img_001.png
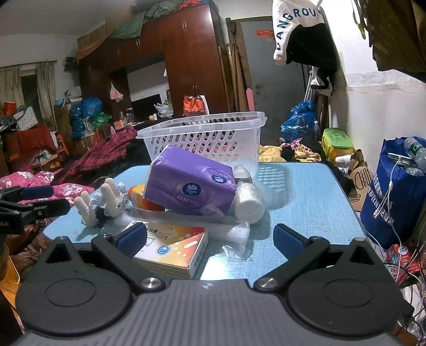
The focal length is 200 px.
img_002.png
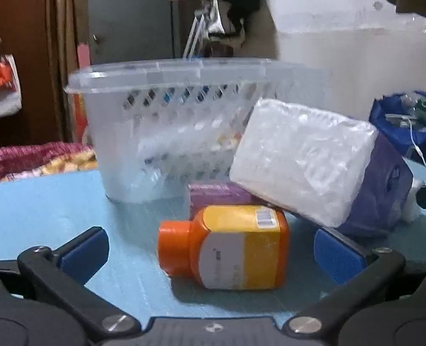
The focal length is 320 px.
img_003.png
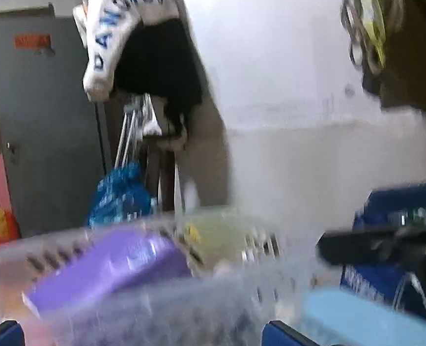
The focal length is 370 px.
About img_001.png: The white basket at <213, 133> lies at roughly 366 mm from the camera.
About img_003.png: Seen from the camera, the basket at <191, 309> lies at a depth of 228 mm.
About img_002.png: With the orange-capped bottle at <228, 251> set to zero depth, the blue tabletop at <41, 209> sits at 107 mm.
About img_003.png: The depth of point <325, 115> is 987 mm.
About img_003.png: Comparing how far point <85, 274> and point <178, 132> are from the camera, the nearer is point <85, 274>.
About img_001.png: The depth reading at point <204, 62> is 2286 mm.
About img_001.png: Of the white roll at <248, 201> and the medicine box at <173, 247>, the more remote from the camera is the white roll.
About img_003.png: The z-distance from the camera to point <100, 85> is 1215 mm.
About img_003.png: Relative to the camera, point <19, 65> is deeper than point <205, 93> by 866 mm.
